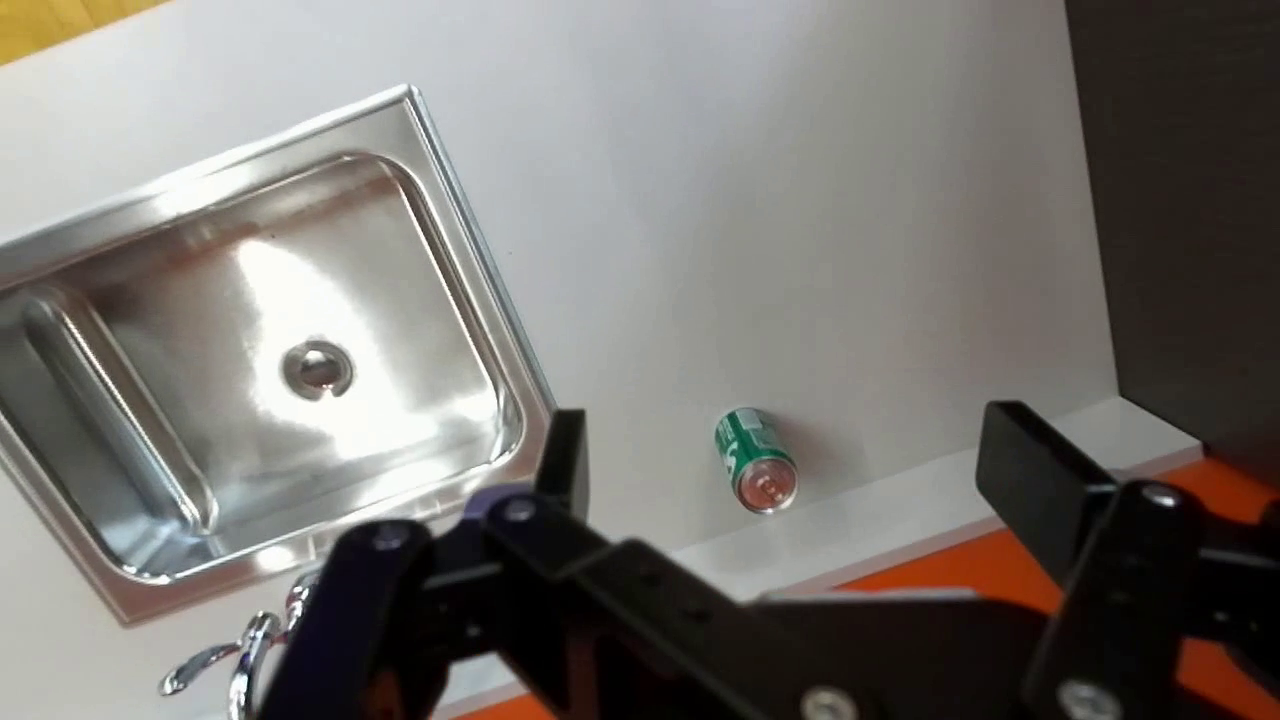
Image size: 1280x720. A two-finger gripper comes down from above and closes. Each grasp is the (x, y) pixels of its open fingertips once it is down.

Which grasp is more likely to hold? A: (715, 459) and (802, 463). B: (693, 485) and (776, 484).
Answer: A

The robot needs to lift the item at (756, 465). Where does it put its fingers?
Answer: [[719, 485], [798, 449]]

